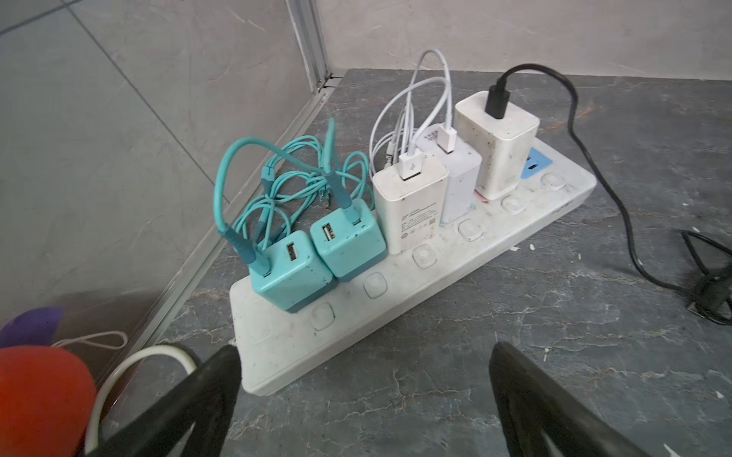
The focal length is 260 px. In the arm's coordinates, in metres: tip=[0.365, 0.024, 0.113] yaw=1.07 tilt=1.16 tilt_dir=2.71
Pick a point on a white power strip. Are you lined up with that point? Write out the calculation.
White power strip: at (395, 303)
Going straight down, the gripper lands at: (386, 400)
Error right in the picture: about 0.012 m
Error up in the picture: about 0.049 m
Picture right, in the arm's axes = (cos(yaw), sin(yaw)) = (cos(1.07), sin(1.07)) = (0.480, 0.877)
Picture up, in the arm's axes = (-sin(yaw), cos(yaw)) = (-0.877, 0.480)
Move = error right * picture right + error up * picture up = 0.012 * (0.480, 0.877) + 0.049 * (-0.877, 0.480) = (-0.037, 0.034) m
New position = tip + move = (0.365, 0.024) + (-0.037, 0.034) = (0.328, 0.058) m
Length of the move = sqrt((-0.037)^2 + 0.034^2) = 0.050 m
Lined up (within 0.02 m)? 0.050 >= 0.02, so no
